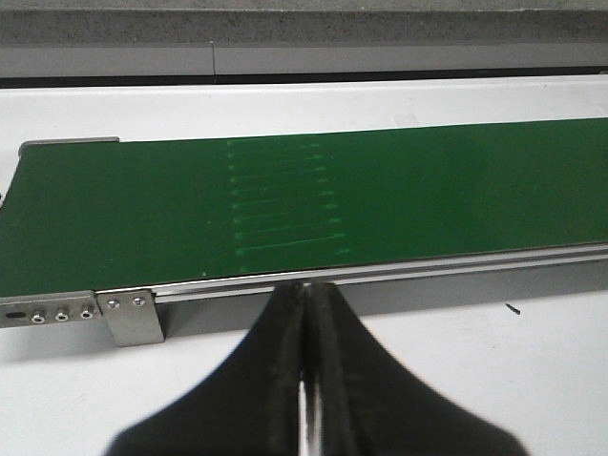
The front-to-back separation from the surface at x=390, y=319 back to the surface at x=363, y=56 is 216 mm.
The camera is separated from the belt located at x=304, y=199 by 376 mm.
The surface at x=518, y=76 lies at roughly 669 mm from the camera.
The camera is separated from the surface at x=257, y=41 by 556 mm.
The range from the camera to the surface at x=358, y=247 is 347 mm.
